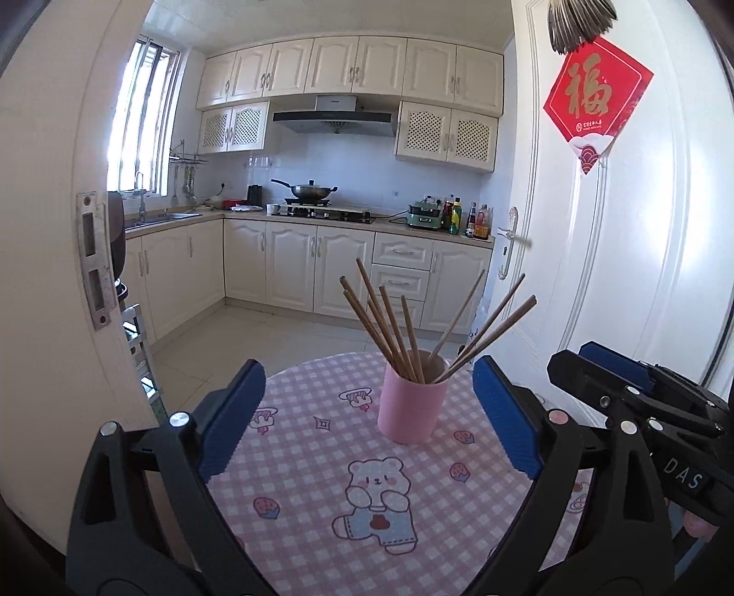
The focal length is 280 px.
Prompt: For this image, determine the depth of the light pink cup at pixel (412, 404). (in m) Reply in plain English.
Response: 0.30 m or so.

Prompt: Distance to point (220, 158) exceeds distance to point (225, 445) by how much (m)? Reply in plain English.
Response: Just about 2.26 m.

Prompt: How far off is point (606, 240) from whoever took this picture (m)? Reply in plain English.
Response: Roughly 0.43 m.

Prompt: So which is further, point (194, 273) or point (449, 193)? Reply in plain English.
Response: Point (449, 193) is the more distant one.

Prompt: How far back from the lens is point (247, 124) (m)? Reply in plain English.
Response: 1.96 m.

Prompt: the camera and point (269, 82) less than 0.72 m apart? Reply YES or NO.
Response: NO

